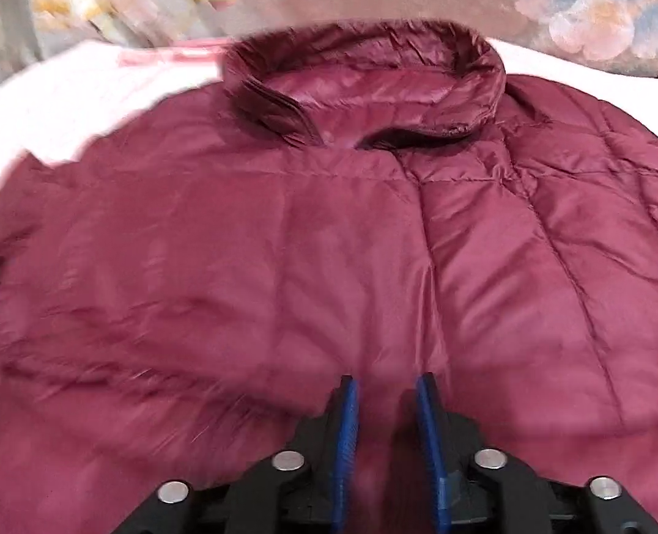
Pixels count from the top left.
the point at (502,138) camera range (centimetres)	20.2
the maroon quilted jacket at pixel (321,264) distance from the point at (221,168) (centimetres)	11.1
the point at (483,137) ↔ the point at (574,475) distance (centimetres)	18.9
